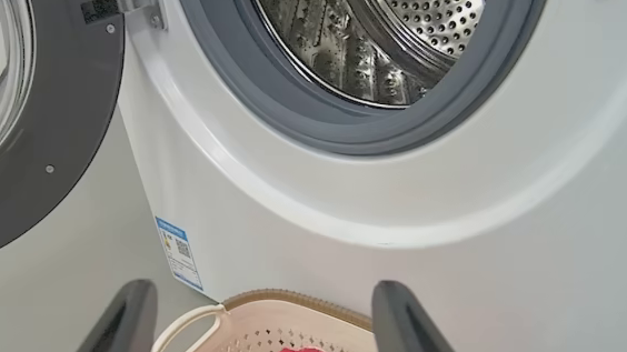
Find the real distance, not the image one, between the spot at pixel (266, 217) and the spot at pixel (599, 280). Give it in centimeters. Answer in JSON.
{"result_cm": 32.1}
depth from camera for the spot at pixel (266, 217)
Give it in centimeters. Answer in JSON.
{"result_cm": 59.2}
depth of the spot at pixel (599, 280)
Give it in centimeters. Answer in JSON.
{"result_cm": 38.7}
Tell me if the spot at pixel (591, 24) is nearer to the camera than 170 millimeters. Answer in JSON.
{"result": false}
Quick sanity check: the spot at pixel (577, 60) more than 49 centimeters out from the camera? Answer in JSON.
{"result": false}
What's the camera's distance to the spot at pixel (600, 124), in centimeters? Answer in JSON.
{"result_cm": 35.3}
